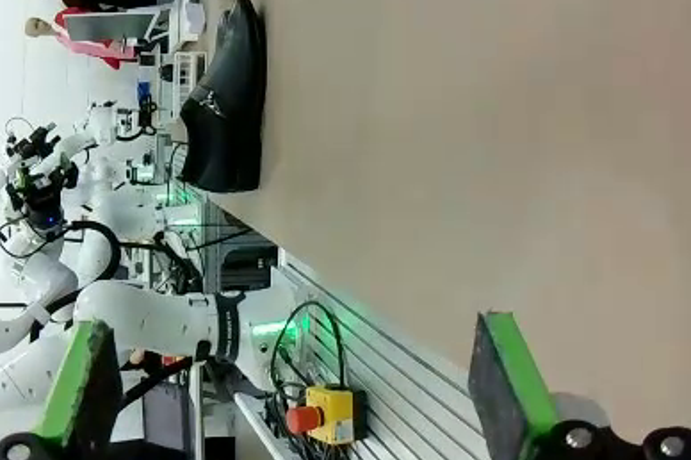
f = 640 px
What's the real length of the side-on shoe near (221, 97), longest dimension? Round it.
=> 0.26 metres
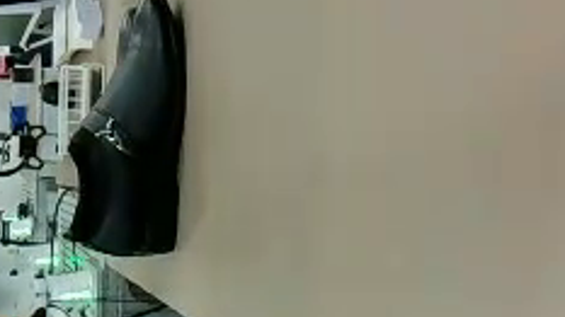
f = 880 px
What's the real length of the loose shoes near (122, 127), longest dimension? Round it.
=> 0.26 metres
